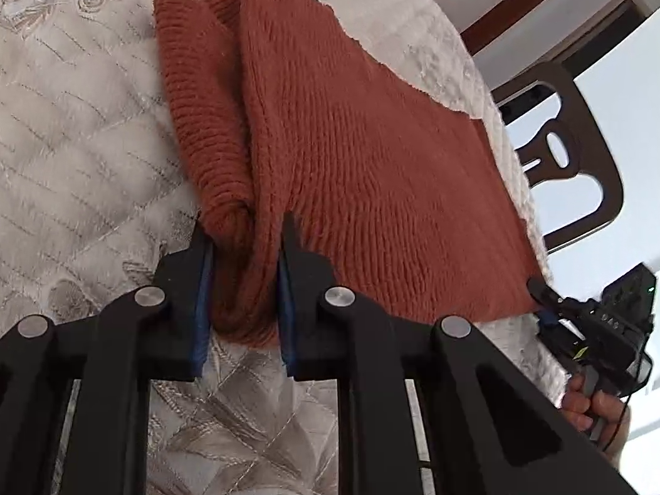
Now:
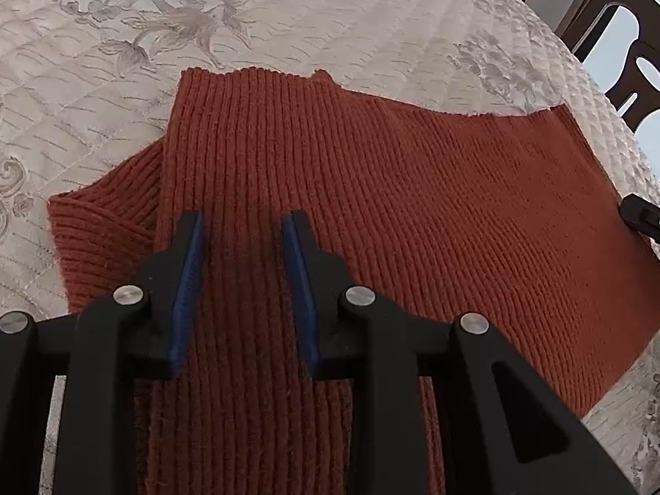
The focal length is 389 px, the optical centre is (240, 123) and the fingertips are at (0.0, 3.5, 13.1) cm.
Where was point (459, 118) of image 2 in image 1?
[406, 85]
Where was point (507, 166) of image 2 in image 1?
[433, 128]
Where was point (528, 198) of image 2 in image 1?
[447, 154]
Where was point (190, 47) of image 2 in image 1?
out of view
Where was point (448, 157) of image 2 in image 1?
[397, 102]
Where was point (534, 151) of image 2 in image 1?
[453, 134]
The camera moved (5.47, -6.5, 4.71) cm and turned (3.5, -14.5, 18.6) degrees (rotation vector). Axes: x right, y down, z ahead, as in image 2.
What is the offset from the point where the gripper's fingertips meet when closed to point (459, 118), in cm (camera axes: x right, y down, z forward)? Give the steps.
Match in image 1: (406, 85)
Lens distortion: too large to triangulate
Depth ≈ 20.4 cm
Right of the camera ≈ 13.0 cm
Down from the camera ≈ -0.3 cm
From the fingertips = (right, down, depth) - fingertips = (13.0, -0.3, 20.4) - (0.0, 3.5, 13.1) = (13.0, -3.8, 7.3) cm
Is that point where the fingertips would close? no
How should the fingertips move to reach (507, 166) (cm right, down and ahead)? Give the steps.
Match in image 1: (433, 128)
Lens distortion: too large to triangulate
Depth ≈ 18.0 cm
Right of the camera ≈ 15.0 cm
Down from the camera ≈ 2.4 cm
From the fingertips = (right, down, depth) - fingertips = (15.0, 2.4, 18.0) - (0.0, 3.5, 13.1) = (15.0, -1.1, 4.9) cm
Is that point where the fingertips would close? no
